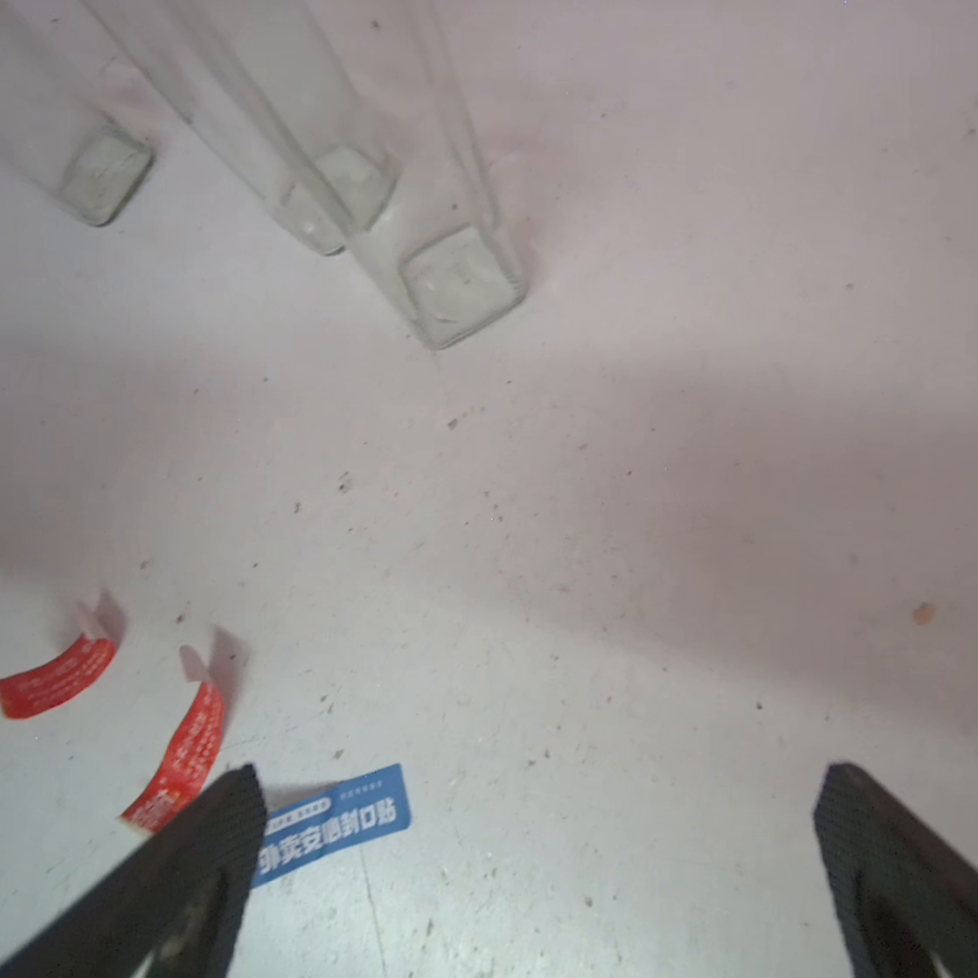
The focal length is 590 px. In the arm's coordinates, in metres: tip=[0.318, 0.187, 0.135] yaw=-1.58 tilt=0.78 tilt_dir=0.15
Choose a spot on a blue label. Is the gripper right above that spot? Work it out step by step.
Blue label: pixel (360, 810)
Where the gripper would land: (602, 725)
Offset right in the picture ≈ -0.092 m
Offset up in the picture ≈ -0.030 m
Picture right, in the arm's axes = (cos(yaw), sin(yaw)) = (cos(-1.58), sin(-1.58)) = (-0.009, -1.000)
Picture up, in the arm's axes = (-sin(yaw), cos(yaw)) = (1.000, -0.009)
Move = offset right × picture right + offset up × picture up = -0.092 × (-0.009, -1.000) + (-0.030) × (1.000, -0.009) = (-0.029, 0.092) m
Target = tip + move = (0.318, 0.187) + (-0.029, 0.092) = (0.289, 0.279) m
Distance to move = √((-0.029)² + 0.092²) = 0.096 m
Lined up (within 0.02 m)? 0.096 ≥ 0.02, so no
